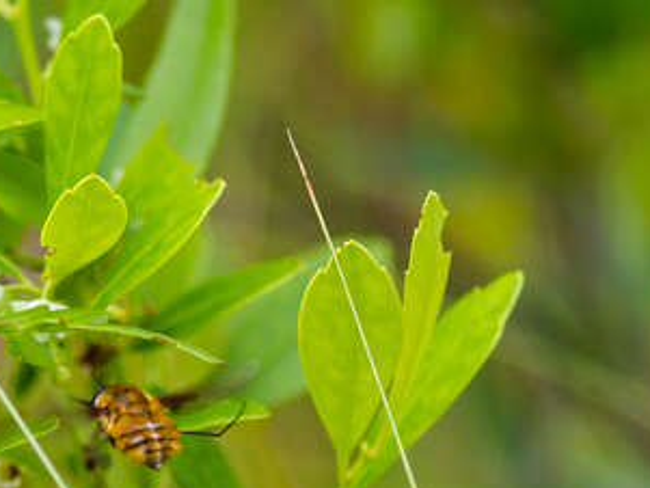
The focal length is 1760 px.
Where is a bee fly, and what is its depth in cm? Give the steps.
Location: (141, 424)
Opposite edges: (87, 402), (221, 435)
Size in pixels = sqrt((221 - 87)^2 + (435 - 402)^2) = 138 px
Physical size ≈ 1.8 cm
Distance from the camera = focal length * physical size / size in pixels = 1760 * 1.8 / 138 = 23.0 cm
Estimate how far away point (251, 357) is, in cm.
26.8
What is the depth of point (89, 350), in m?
0.239
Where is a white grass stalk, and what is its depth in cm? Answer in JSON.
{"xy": [402, 456], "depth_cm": 21.6}
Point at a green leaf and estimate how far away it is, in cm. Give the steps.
Location: (344, 344)
Opposite edges: (340, 473), (355, 242)
Size in pixels = sqrt((355 - 340)^2 + (473 - 242)^2) = 231 px
Physical size ≈ 2.9 cm
Distance from the camera = focal length * physical size / size in pixels = 1760 * 2.9 / 231 = 22.1 cm
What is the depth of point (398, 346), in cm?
21.9
